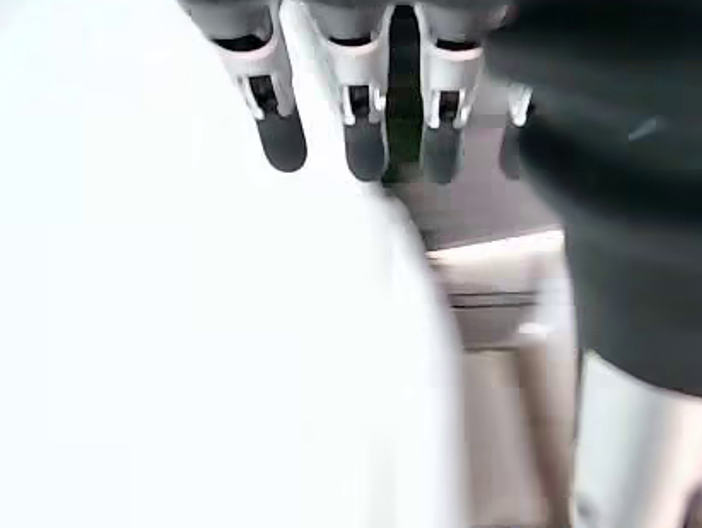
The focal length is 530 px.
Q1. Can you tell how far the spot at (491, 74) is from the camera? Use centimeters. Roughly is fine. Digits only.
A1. 8

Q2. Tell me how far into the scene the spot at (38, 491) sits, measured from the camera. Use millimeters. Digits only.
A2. 346

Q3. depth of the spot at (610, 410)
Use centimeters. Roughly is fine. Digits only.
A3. 10

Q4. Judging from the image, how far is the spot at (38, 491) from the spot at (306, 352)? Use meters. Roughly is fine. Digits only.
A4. 0.40

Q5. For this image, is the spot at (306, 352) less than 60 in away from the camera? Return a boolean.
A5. true

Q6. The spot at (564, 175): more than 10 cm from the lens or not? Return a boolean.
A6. false

